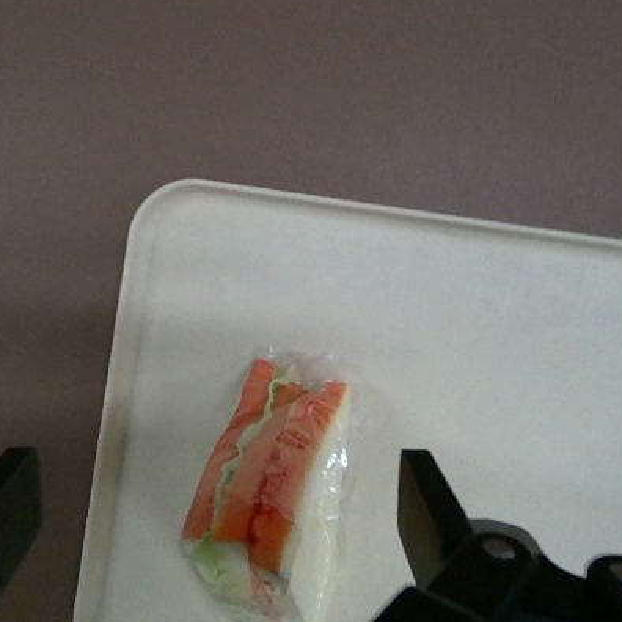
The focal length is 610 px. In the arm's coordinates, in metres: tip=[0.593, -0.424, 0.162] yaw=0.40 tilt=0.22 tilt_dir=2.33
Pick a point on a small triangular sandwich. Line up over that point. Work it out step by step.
Small triangular sandwich: pixel (274, 498)
Spot straight below the gripper: (267, 376)
Gap right in the picture ≈ 0.006 m
Gap up in the picture ≈ -0.042 m
Picture right, in the arm's axes = (cos(yaw), sin(yaw)) = (cos(0.40), sin(0.40)) = (0.921, 0.389)
Picture up, in the arm's axes = (-sin(yaw), cos(yaw)) = (-0.389, 0.921)
Move = gap right × picture right + gap up × picture up = 0.006 × (0.921, 0.389) + (-0.042) × (-0.389, 0.921) = (0.022, -0.036) m
Goal = tip + move = (0.593, -0.424) + (0.022, -0.036) = (0.615, -0.460) m
Distance to move = √(0.022² + (-0.036)²) = 0.042 m
Lined up before the move (within 0.02 m)? 0.042 ≥ 0.02, so no
